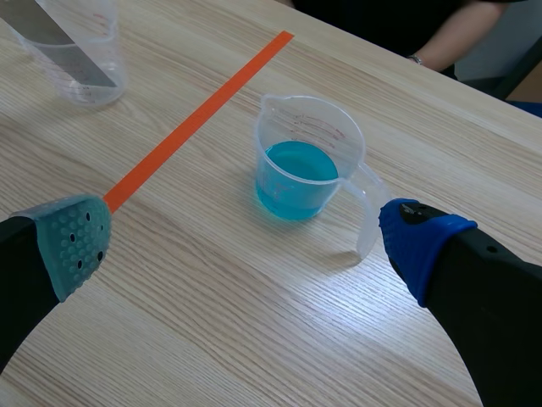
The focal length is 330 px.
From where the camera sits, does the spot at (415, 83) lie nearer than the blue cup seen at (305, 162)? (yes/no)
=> No.
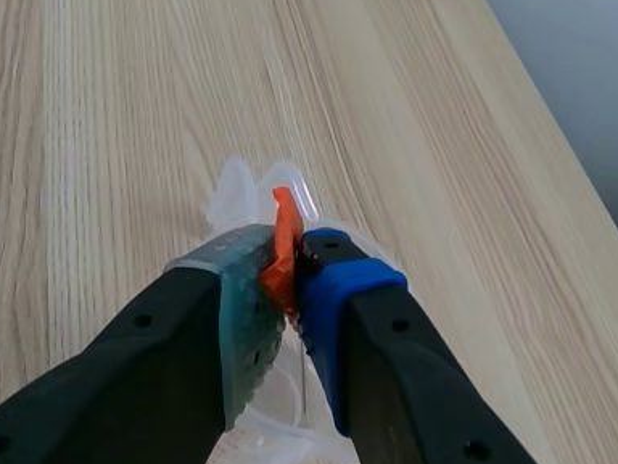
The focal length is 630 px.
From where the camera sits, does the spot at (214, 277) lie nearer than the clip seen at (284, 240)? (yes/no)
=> Yes.
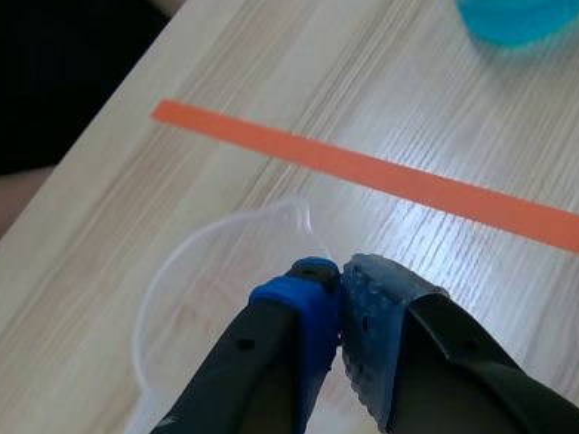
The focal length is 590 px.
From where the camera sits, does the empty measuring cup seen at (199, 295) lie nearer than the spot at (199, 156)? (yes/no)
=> Yes.
